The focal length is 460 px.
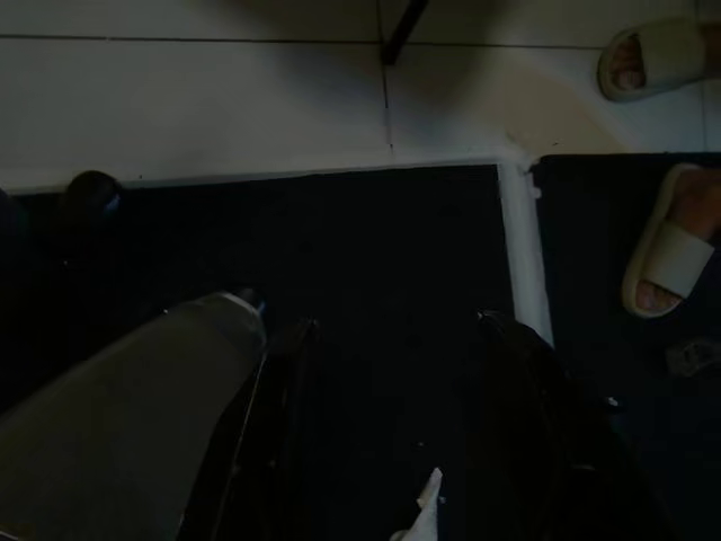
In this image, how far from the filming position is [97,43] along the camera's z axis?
59.4 centimetres

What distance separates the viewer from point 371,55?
66.2 cm

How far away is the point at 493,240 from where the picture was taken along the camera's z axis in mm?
683

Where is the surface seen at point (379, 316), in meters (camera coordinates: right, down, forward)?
(0.026, 0.071, 0.645)

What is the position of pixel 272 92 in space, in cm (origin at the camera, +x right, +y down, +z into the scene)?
(-12.3, -24.0, 63.7)

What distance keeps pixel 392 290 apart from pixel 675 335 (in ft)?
1.573

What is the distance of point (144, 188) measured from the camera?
604mm

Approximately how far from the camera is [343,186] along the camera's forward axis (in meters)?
0.643

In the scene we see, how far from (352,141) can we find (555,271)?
367 millimetres

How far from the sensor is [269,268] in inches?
24.51

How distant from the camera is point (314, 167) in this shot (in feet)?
2.099

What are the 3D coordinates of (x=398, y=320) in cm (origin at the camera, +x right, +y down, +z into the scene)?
(5.4, 7.8, 65.0)

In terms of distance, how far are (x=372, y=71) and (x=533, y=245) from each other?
353mm

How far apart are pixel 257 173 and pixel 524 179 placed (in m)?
0.400

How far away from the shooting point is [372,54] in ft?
2.174

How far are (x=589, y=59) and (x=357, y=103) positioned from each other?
1.334ft

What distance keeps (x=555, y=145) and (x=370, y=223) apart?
0.331 metres

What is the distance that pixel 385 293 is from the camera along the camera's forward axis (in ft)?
2.127
